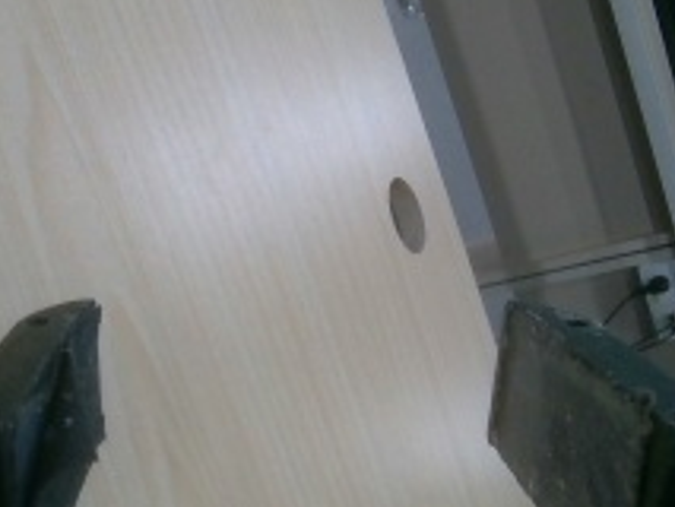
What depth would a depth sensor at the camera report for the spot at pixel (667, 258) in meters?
The distance from the camera to the spot at pixel (667, 258) comes out to 1.81 metres.
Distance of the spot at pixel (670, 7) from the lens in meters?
Relative to the camera, the spot at pixel (670, 7) sits at a depth of 1.64 metres.
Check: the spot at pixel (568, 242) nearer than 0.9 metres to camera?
No
